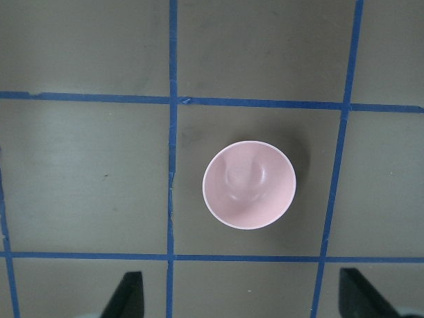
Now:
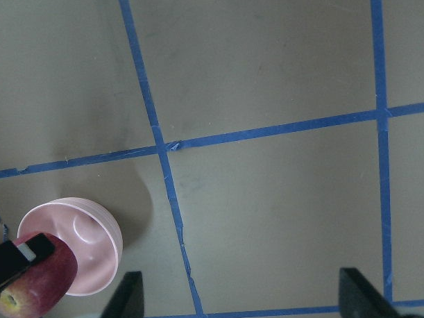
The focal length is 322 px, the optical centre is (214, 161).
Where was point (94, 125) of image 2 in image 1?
[118, 68]
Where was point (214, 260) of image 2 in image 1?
[195, 205]
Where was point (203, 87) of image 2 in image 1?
[221, 57]
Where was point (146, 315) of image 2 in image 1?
[120, 251]
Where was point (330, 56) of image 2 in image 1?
[319, 56]
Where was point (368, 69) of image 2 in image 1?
[342, 72]
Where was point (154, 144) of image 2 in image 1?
[168, 95]
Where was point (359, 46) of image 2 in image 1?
[339, 53]
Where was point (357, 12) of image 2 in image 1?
[343, 29]
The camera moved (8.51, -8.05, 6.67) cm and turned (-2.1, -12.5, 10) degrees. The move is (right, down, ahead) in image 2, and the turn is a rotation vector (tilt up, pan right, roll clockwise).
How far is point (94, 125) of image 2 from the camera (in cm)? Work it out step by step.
Match in image 1: (118, 68)
Lens distortion: small
With the camera's turn undone = (118, 68) rotated by (2.1, 12.5, -10) degrees = (175, 71)
Parallax in x = 175 - 94 = 81 px
Pixels from centre = 175 - 214 = -39 px
Depth = (focal length · move right - pixels from centre · move ahead) / parallax = (322 · 8.51 - (-39) · 6.67) / 81 = (2740.22 - (-260.13)) / 81 = 3000.35 / 81 = 37.0 cm
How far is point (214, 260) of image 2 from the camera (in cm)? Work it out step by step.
Match in image 1: (195, 205)
Lens distortion: small
With the camera's turn undone = (195, 205) rotated by (2.1, 12.5, -10) degrees = (272, 190)
Parallax in y = 190 - 260 = -70 px
Pixels from centre = 190 - 161 = 29 px
Depth = (focal length · move down - pixels from centre · move ahead) / parallax = (322 · (-8.05) - 29 · 6.67) / (-70) = (-2592.1 - 193.43) / (-70) = -2785.53 / (-70) = 39.8 cm
